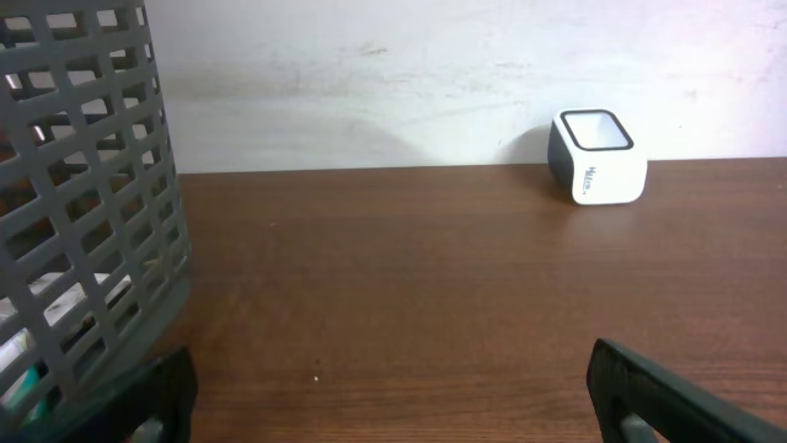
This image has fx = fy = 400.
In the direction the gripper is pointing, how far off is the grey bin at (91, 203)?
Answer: 15.3 centimeters
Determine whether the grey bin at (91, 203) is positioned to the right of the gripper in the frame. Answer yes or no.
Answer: no
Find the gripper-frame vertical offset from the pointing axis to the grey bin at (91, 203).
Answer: down: 2.5 centimeters
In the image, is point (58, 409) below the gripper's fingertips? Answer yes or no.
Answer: yes
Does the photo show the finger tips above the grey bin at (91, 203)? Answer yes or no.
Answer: no
